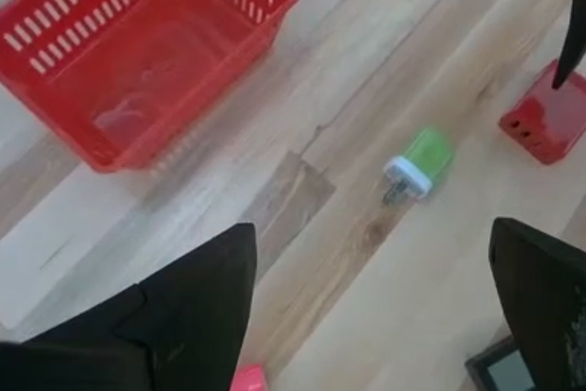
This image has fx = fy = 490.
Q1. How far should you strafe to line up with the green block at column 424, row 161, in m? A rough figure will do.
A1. Right by 0.04 metres.

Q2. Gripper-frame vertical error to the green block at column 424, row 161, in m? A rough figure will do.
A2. Down by 0.05 metres.

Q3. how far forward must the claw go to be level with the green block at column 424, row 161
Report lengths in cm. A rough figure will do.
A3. 18 centimetres.

